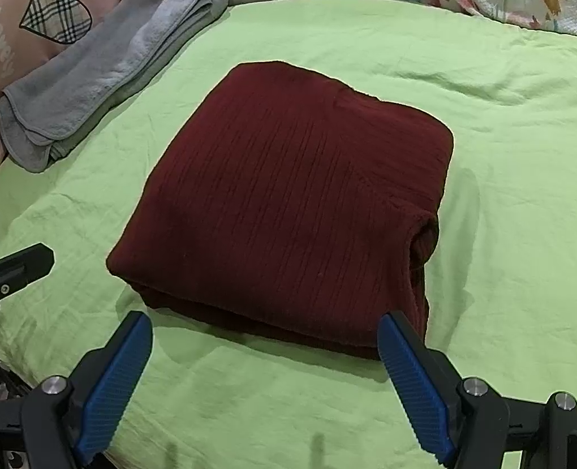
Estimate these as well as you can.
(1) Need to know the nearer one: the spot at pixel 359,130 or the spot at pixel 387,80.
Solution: The spot at pixel 359,130
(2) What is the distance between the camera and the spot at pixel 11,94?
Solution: 18.6 in
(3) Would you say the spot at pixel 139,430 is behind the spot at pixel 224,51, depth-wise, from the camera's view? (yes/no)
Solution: No
